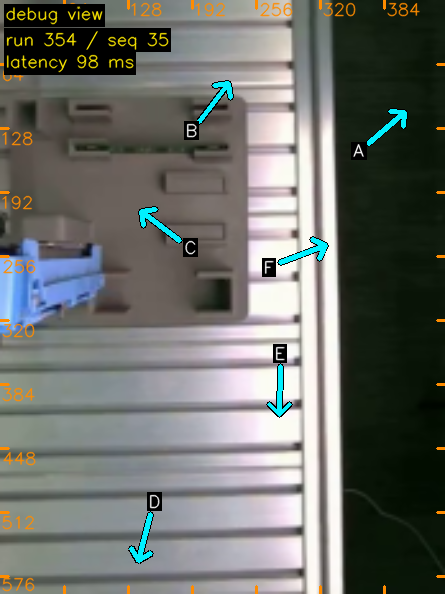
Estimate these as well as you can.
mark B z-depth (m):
0.471
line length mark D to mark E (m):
0.192
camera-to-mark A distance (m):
1.287
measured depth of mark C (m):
0.467
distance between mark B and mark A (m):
0.970
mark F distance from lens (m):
0.487
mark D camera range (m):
0.508
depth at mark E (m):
0.501
